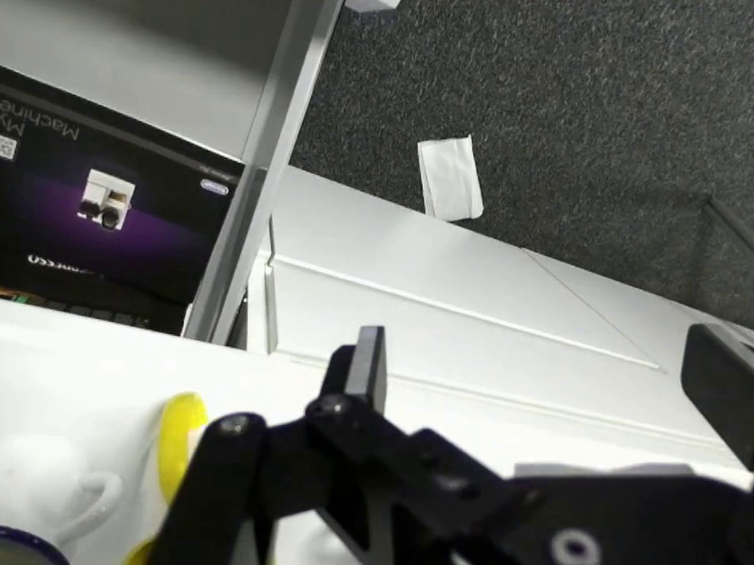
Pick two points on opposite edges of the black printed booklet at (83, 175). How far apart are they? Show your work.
Real span ≈ 15.3 cm
Endpoints: (47, 268), (109, 110)
Span in pixels = √((109 - 47)² + (268 - 110)²) = 170 px
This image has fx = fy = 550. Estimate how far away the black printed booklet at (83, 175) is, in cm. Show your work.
Distance = focal length × real span / span in pixels = 550 × 15.3 / 170 = 49.5 cm
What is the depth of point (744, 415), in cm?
13.0
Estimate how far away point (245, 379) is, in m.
0.37
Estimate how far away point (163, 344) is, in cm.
36.0
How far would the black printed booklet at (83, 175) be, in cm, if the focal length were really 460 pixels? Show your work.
Distance = focal length × real span / span in pixels = 460 × 15.3 / 170 = 41.4 cm
